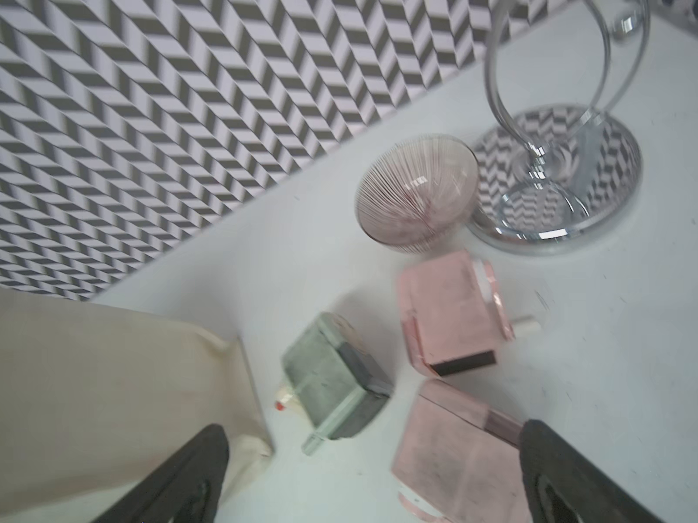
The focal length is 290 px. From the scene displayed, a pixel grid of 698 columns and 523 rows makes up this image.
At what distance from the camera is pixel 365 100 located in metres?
0.43

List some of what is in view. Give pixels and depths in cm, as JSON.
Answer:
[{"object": "chrome stand", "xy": [551, 217], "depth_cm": 25.5}]

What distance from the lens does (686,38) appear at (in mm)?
297

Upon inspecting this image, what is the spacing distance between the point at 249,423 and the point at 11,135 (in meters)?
0.46

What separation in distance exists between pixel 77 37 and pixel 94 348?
1.072ft

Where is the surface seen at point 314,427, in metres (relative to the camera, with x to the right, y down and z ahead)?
(-0.025, 0.111, 0.209)

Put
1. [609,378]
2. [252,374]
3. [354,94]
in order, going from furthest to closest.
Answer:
1. [354,94]
2. [252,374]
3. [609,378]

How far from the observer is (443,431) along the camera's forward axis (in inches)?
7.05

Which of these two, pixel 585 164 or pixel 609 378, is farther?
pixel 585 164

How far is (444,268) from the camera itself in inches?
8.79

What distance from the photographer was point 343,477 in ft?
0.78

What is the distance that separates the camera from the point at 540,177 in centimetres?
26.9

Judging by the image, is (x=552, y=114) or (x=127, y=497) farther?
(x=552, y=114)

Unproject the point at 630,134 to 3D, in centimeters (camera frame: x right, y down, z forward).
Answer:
(23.3, -9.8, 25.2)

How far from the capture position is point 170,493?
69mm

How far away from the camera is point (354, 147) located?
420 millimetres

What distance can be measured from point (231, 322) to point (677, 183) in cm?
44.7

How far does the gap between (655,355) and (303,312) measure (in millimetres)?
283
